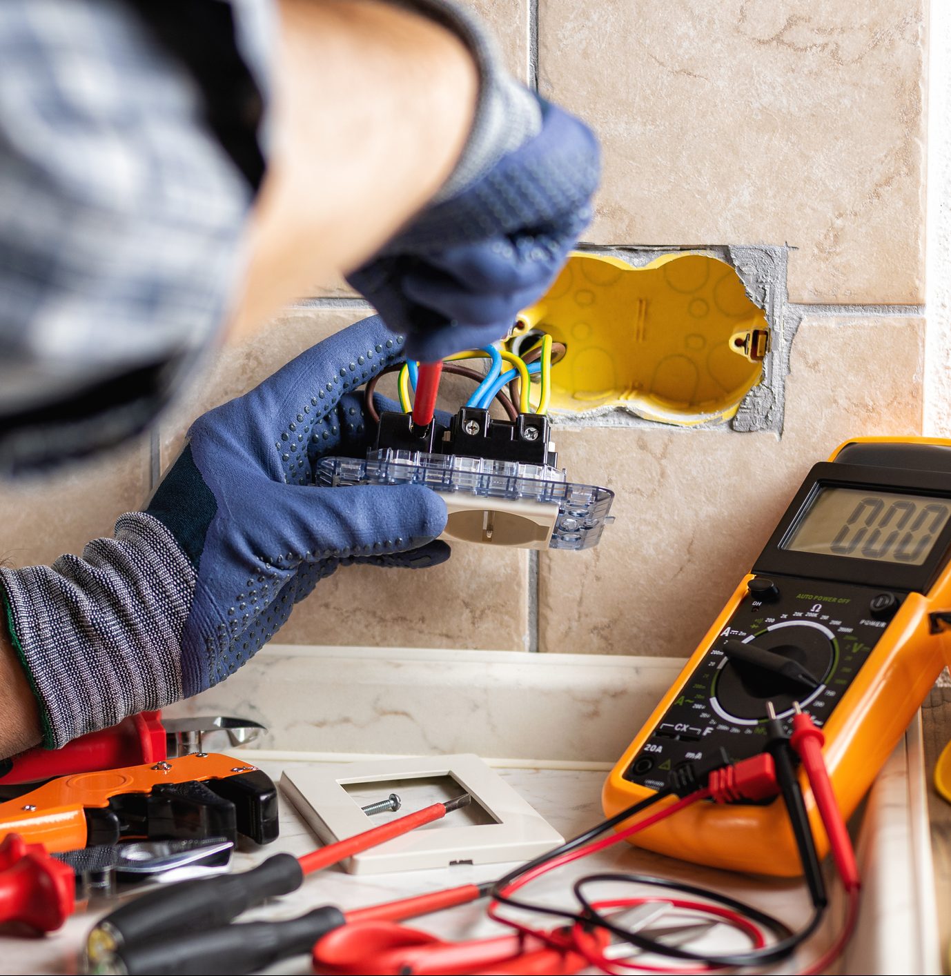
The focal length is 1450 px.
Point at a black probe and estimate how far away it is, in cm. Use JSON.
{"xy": [793, 805], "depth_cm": 56.2}
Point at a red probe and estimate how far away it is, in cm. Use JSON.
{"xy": [824, 795], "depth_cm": 56.0}
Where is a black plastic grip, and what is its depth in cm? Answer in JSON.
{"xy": [202, 903], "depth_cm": 51.5}
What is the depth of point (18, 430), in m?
0.381
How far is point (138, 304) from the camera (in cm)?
36.5
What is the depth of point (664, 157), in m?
0.761
